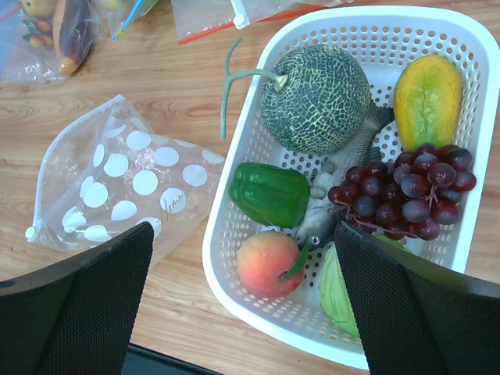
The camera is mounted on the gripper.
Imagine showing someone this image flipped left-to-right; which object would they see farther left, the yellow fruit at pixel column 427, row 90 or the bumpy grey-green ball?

the yellow fruit

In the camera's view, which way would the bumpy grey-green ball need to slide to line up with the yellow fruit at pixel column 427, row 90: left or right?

right

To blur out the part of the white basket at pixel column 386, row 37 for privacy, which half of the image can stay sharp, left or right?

left

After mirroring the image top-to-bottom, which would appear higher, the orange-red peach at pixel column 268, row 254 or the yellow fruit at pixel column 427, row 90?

the orange-red peach

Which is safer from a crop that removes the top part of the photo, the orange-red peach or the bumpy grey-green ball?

the orange-red peach

